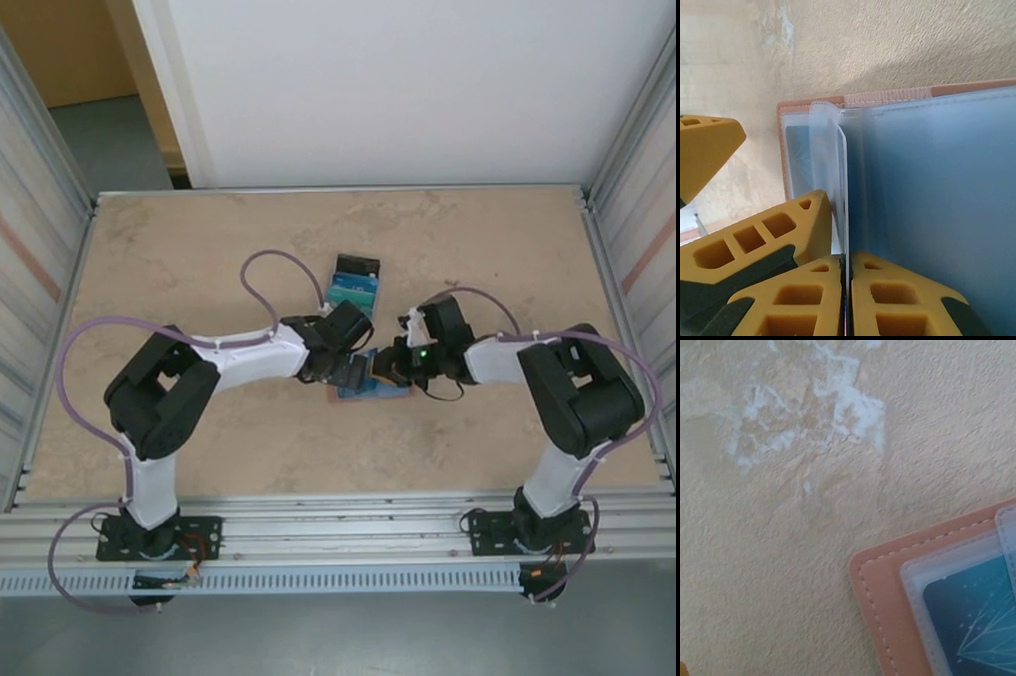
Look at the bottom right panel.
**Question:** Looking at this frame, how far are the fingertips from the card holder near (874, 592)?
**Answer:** 1.9 cm

